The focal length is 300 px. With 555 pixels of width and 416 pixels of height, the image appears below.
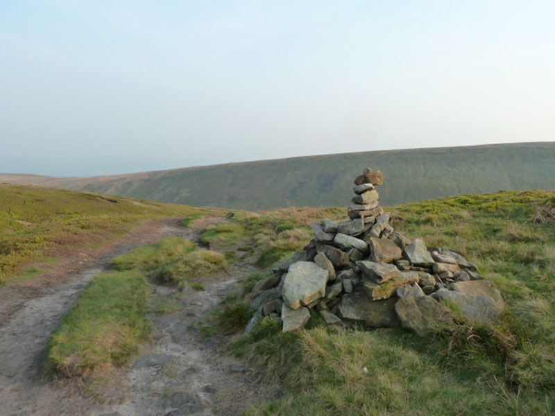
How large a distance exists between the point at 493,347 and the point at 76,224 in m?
26.8

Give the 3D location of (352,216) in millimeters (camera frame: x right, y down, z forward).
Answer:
(2563, 295, 10164)

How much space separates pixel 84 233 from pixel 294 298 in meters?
19.1

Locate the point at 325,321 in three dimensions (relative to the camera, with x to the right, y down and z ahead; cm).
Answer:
(118, 281, 740)

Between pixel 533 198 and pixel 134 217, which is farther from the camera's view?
pixel 134 217

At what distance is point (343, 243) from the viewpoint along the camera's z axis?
930 cm

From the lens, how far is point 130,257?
16.1 m

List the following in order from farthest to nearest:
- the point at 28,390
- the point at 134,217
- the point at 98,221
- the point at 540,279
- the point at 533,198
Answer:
the point at 134,217 → the point at 98,221 → the point at 533,198 → the point at 540,279 → the point at 28,390

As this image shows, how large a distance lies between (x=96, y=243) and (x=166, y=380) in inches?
653

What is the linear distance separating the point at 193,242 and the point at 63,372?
1489cm

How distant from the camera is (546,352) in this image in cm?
532

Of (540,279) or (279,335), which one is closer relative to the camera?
(279,335)

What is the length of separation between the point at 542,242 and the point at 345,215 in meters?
15.3

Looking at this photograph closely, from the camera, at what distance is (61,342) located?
722 cm

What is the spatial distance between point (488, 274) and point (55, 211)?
130 feet

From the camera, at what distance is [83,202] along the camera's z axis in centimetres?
4088

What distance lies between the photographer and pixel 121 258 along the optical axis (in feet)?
51.6

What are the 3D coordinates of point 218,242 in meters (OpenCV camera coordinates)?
(-4.27, 2.47, 21.48)

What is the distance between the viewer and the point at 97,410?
550 cm

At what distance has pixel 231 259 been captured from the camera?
55.9 feet

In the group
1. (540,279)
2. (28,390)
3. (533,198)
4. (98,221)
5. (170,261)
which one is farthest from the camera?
(98,221)

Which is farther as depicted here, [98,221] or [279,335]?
[98,221]

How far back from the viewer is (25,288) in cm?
1148
